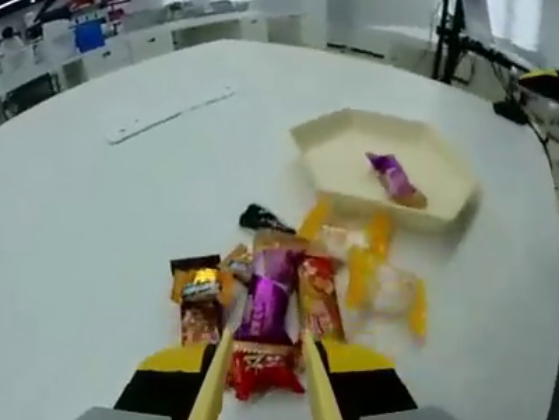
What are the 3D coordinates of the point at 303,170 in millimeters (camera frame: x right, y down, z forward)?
(27, -44, 322)

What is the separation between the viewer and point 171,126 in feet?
1.377

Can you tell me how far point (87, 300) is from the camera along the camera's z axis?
0.189 m

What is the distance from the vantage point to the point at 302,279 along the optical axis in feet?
0.641

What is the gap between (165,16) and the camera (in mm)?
3173

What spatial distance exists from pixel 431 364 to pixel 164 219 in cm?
25.2

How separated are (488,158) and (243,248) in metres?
0.389

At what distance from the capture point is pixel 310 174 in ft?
0.960

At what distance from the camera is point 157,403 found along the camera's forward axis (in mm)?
61

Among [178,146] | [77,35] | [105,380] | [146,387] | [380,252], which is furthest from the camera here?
[77,35]

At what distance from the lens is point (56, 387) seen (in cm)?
13.1

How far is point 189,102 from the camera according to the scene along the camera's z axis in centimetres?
49.5

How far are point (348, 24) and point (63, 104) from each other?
4.654 meters

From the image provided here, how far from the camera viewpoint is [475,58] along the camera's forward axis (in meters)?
1.488

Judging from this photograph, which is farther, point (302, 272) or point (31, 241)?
point (31, 241)

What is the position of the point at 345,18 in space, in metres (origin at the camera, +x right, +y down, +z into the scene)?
(1.110, -3.062, 3.961)

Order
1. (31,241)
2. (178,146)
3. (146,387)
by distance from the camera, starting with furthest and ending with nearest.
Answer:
(178,146) → (31,241) → (146,387)

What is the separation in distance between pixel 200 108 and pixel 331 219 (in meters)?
0.346

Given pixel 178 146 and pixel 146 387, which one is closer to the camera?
pixel 146 387

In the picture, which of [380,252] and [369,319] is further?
[380,252]

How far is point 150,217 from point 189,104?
11.73 inches

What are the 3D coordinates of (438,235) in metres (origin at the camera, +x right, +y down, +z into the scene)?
(0.147, 0.023, 0.245)

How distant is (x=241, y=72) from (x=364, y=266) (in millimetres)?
609
